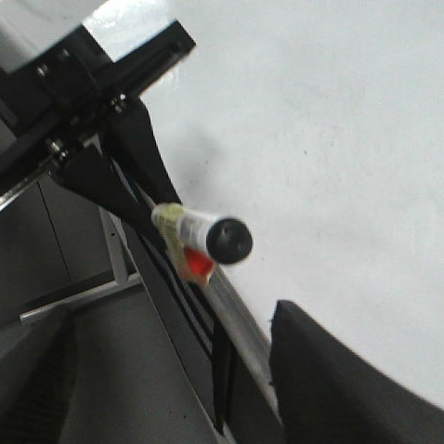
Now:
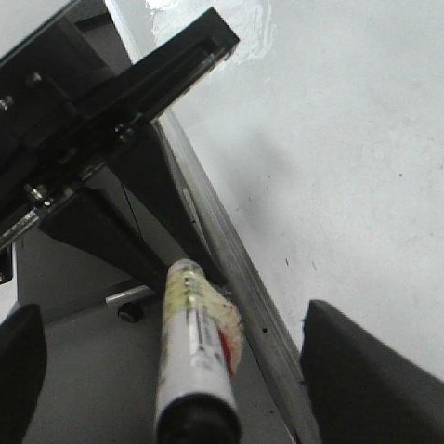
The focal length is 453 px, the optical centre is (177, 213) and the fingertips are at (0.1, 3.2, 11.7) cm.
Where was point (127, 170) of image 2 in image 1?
[122, 133]
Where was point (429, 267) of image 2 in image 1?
[326, 214]
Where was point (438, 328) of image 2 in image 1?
[334, 254]
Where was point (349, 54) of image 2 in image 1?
[265, 66]
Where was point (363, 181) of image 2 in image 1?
[279, 159]
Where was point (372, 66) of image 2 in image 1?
[281, 75]
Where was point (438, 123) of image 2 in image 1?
[329, 113]
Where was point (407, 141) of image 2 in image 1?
[309, 128]
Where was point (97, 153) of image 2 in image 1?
[92, 124]
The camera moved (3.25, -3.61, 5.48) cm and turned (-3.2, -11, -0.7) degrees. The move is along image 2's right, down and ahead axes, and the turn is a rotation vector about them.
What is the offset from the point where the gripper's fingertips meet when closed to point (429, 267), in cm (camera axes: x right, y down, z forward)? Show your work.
In image 1: (326, 214)
Lens distortion: small
Without the rotation = (326, 214) rotated by (3.2, 11, 0.7) degrees = (431, 190)
Disparity in y = 190 - 267 = -77 px
Pixels from centre = 190 - 213 = -23 px
Depth = (focal length * move down - pixels from centre * move ahead) / disparity = (453 * (-3.61) - (-23) * 5.48) / (-77) = (-1635.33 - (-126.04)) / (-77) = -1509.29 / (-77) = 19.6 cm
Right of the camera = (x - centre x) * depth / focal length = (429 - 177) * 19.6 / 453 = 10.9 cm
Down from the camera = (y - centre y) * depth / focal length = (267 - 213) * 19.6 / 453 = 2.3 cm
From the fingertips = (right, down, depth) - fingertips = (10.9, 2.3, 19.6) - (0.1, 3.2, 11.7) = (10.8, -0.9, 7.9) cm
Between the fingers? no
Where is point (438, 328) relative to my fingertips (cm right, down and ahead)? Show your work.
In image 1: (334, 254)
Lens distortion: small
Without the rotation = (334, 254) rotated by (3.2, 11, 0.7) degrees = (438, 234)
Disparity in y = 234 - 328 = -94 px
Pixels from centre = 234 - 213 = 21 px
Depth = (focal length * move down - pixels from centre * move ahead) / disparity = (453 * (-3.61) - 21 * 5.48) / (-94) = (-1635.33 - 115.08) / (-94) = -1750.41 / (-94) = 18.6 cm
Right of the camera = (x - centre x) * depth / focal length = (438 - 177) * 18.6 / 453 = 10.7 cm
Down from the camera = (y - centre y) * depth / focal length = (328 - 213) * 18.6 / 453 = 4.7 cm
From the fingertips = (right, down, depth) - fingertips = (10.7, 4.7, 18.6) - (0.1, 3.2, 11.7) = (10.6, 1.5, 6.9) cm
Between the fingers? no
